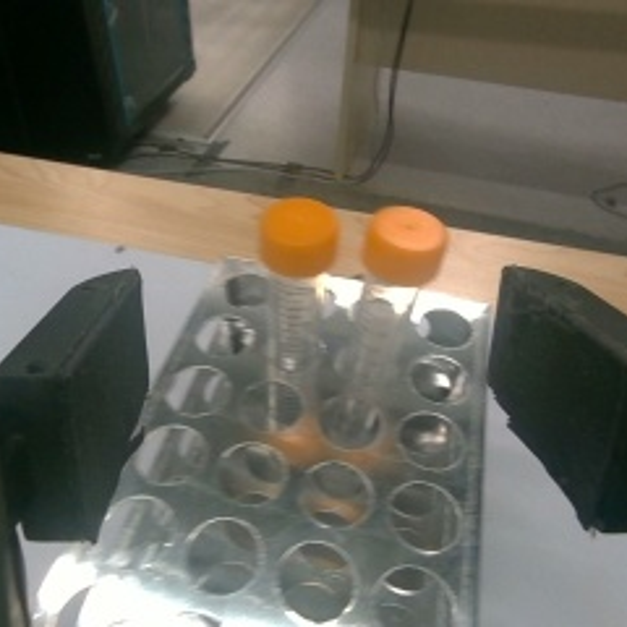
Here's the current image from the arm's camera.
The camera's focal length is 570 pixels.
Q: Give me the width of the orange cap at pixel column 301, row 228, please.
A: 0.020 metres
